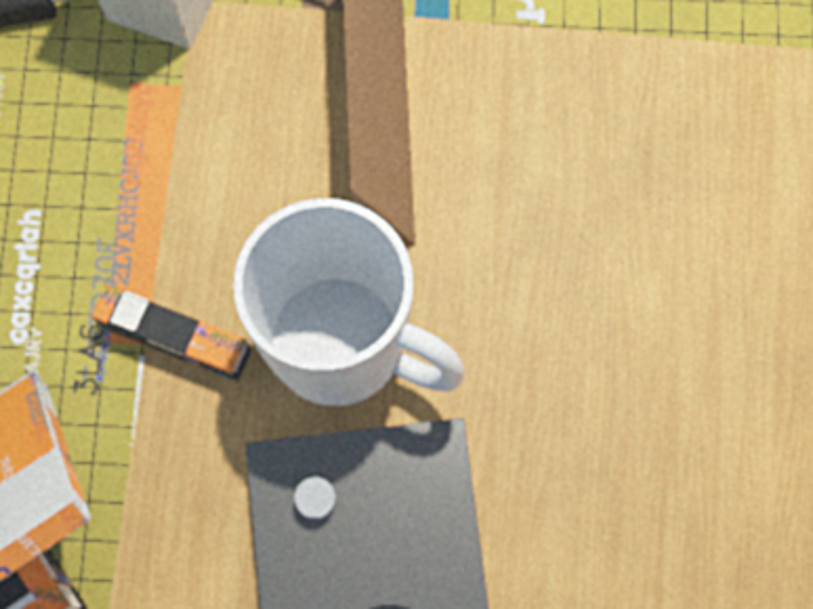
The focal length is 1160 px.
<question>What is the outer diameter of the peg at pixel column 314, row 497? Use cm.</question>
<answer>1.7 centimeters</answer>
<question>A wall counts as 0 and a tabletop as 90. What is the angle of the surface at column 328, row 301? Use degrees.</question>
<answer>90 deg</answer>
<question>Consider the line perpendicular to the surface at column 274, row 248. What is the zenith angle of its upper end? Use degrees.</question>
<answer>89 deg</answer>
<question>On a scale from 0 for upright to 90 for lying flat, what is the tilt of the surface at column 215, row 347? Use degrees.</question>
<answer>90 deg</answer>
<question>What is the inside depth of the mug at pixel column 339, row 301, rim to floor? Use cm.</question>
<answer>8.1 centimeters</answer>
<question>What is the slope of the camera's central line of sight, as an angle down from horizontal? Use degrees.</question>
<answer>73 deg</answer>
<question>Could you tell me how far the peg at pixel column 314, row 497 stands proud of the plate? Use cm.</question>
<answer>1.0 centimeters</answer>
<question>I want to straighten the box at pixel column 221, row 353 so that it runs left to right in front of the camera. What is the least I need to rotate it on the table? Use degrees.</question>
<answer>22 deg</answer>
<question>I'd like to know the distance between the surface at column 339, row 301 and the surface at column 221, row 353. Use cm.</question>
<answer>6.1 centimeters</answer>
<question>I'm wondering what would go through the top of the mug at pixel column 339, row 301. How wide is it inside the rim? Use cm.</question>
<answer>6.5 centimeters</answer>
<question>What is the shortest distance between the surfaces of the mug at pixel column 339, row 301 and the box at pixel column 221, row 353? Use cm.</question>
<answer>0.7 centimeters</answer>
